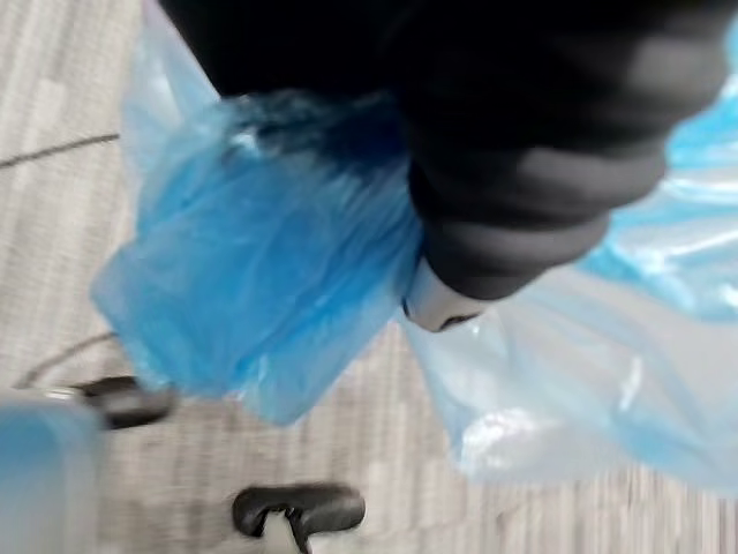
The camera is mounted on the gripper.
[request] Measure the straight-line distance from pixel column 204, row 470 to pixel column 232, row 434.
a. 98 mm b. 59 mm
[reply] b. 59 mm
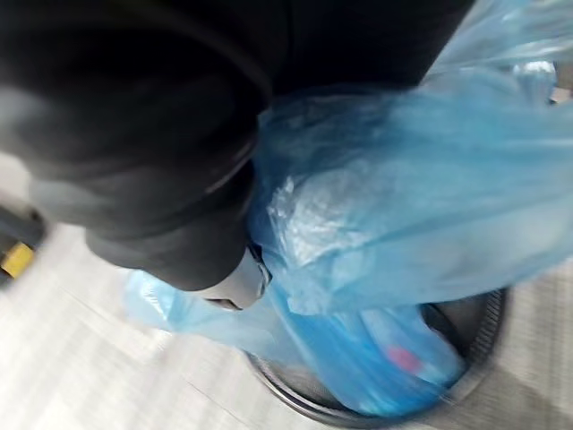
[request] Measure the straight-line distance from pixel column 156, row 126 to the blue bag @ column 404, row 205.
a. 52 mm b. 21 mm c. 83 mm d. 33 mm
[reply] c. 83 mm
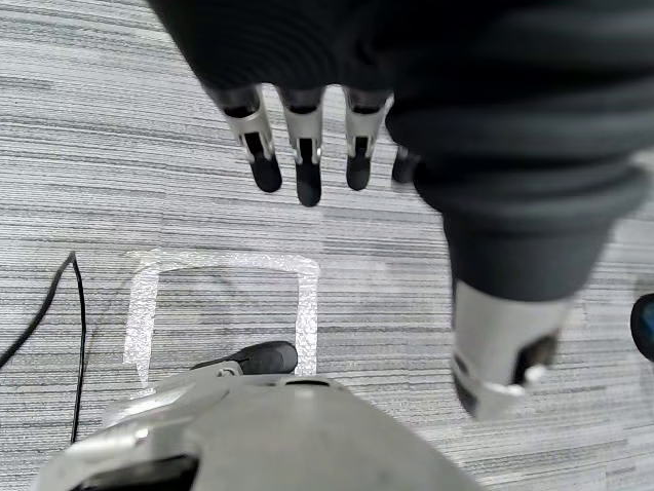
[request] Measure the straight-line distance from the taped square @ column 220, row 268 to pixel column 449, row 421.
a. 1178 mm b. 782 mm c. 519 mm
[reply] c. 519 mm
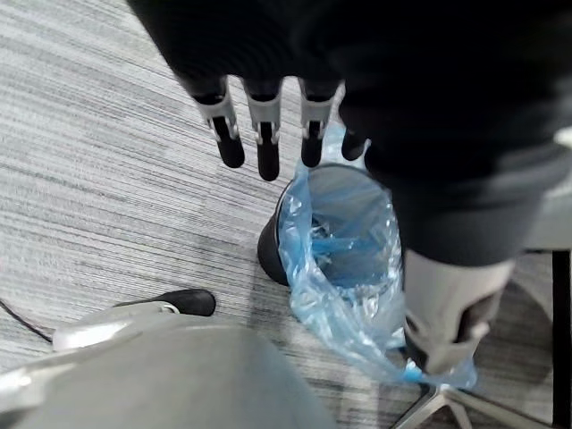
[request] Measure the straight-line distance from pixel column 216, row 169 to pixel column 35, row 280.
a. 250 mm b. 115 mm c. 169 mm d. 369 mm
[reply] d. 369 mm
